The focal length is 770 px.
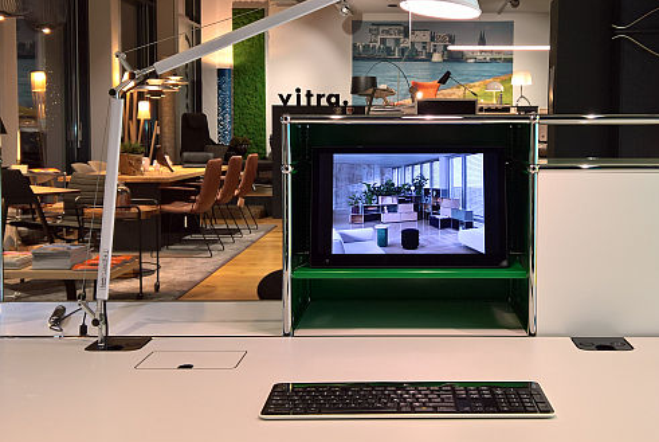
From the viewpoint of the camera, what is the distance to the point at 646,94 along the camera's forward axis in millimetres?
5930

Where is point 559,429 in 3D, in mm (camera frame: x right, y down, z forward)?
(393, 356, 1308)

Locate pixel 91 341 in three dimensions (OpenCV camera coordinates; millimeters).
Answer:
(-571, 291, 1919)

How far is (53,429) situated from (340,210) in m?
0.93

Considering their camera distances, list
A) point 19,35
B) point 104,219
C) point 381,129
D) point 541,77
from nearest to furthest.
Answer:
point 104,219
point 381,129
point 19,35
point 541,77

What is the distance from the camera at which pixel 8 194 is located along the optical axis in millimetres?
6373

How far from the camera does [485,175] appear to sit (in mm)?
2037

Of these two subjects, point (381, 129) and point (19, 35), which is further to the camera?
point (19, 35)

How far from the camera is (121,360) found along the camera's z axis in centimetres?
175

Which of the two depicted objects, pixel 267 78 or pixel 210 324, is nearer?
pixel 210 324

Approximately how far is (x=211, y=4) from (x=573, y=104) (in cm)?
1142

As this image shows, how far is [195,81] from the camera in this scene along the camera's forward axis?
15.8 meters

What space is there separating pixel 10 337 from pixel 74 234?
506 cm

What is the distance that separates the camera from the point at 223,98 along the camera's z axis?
1605cm

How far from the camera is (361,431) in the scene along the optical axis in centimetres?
132

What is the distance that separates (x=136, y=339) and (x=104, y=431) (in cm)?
61

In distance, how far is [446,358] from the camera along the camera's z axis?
173cm

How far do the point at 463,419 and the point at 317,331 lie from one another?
68 centimetres

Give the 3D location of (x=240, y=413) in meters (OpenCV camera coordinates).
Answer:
(-0.16, 0.34, 1.41)

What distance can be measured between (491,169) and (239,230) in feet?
24.9

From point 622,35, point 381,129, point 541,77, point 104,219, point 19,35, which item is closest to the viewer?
point 104,219

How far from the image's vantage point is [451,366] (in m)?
1.66
